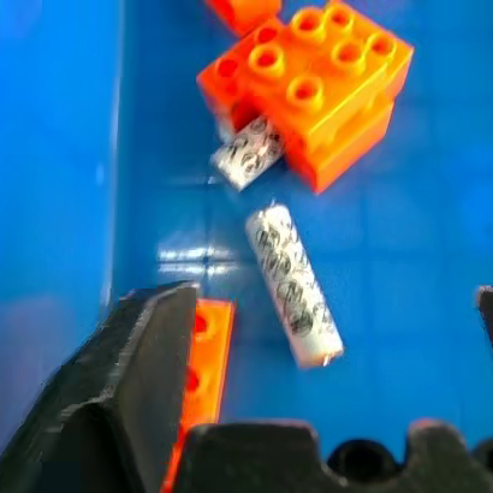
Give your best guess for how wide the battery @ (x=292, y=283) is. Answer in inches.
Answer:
0.6 in
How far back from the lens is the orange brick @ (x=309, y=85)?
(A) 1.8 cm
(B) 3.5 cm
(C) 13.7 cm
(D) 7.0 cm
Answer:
(C) 13.7 cm
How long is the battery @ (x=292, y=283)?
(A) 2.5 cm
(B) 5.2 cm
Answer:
(B) 5.2 cm
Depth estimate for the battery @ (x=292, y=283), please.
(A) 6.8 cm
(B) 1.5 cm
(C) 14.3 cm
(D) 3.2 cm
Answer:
(C) 14.3 cm
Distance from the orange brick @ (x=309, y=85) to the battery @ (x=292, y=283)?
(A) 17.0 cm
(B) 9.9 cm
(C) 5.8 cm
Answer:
(C) 5.8 cm
